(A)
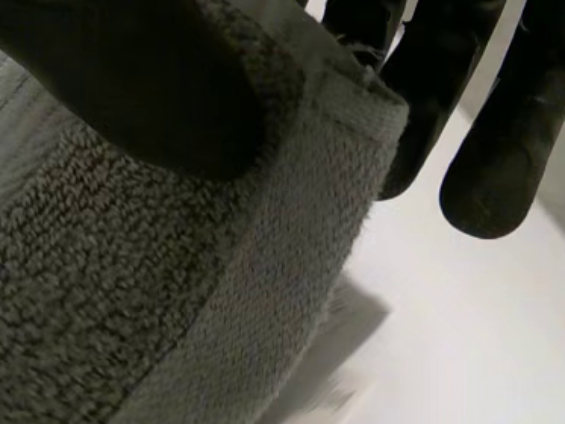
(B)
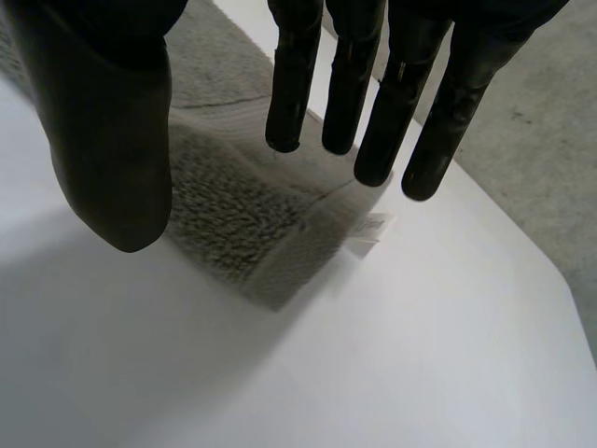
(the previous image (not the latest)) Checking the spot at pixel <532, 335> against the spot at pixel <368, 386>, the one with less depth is the spot at pixel <368, 386>.
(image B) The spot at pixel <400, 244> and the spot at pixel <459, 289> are 6.9 cm apart.
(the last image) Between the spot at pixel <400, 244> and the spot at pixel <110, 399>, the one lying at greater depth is the spot at pixel <400, 244>.
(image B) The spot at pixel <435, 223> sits 38.8 cm from the camera.
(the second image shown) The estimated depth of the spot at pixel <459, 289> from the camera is 32.6 cm.
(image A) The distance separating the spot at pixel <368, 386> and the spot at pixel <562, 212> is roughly 36.8 cm.
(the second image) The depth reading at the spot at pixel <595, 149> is 50.6 cm.
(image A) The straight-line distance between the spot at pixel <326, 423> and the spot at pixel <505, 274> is 24.8 cm.
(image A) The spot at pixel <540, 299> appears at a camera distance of 49.0 cm.
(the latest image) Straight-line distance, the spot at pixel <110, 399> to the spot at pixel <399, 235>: 25.7 cm.
